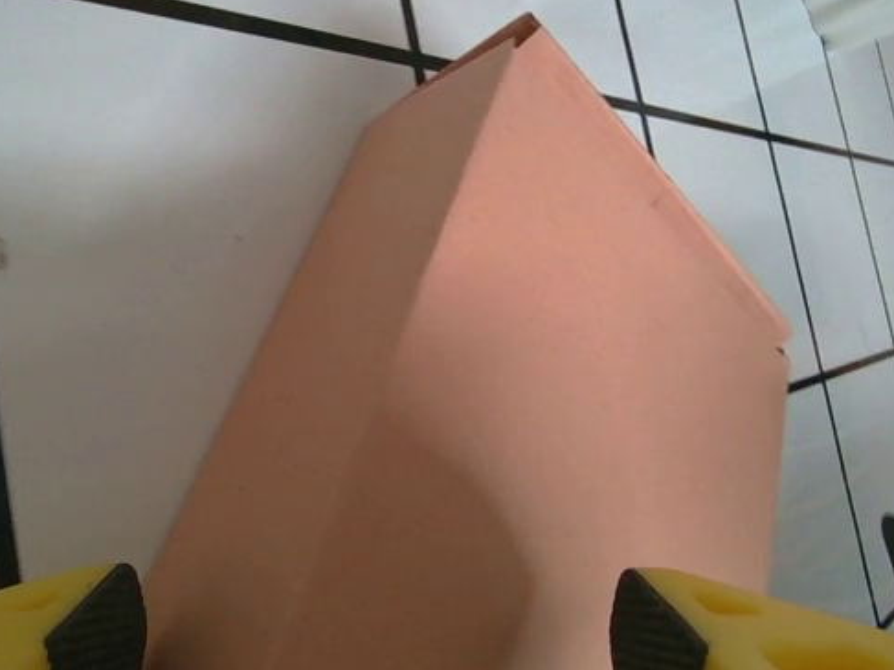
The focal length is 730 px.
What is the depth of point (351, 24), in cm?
15.7
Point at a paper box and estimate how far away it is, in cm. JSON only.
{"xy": [511, 397], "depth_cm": 11.3}
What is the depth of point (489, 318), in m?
0.111
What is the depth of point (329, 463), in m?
0.095
